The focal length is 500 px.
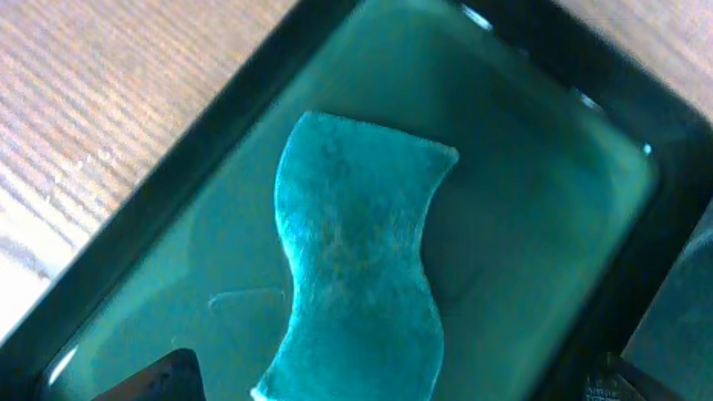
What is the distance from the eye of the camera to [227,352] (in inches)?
8.41

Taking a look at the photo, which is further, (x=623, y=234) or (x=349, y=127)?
(x=623, y=234)

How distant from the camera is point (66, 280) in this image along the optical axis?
0.195m

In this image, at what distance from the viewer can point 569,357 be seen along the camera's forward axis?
217 mm

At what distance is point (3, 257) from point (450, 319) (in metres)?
0.191

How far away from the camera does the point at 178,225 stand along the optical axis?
21.9 centimetres

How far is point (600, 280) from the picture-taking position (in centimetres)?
22.6

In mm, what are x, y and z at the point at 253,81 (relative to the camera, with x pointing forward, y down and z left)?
(221, -52, 44)

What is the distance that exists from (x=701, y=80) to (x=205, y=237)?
0.263 meters

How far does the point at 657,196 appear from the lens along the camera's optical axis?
9.03 inches

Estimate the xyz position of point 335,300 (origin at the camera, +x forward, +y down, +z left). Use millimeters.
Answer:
(191, 38, 7)

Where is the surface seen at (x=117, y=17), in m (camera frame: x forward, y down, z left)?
(0.234, -0.083, 0.108)

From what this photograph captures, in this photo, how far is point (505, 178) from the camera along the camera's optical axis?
0.232 metres

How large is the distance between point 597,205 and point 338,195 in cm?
12.9

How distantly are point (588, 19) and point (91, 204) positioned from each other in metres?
0.256

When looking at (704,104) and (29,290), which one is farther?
(704,104)

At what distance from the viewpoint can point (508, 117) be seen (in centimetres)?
23.6

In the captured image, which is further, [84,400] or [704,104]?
[704,104]

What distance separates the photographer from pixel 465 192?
0.230 metres

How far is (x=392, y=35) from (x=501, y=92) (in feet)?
0.194

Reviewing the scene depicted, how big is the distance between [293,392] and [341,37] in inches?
6.20
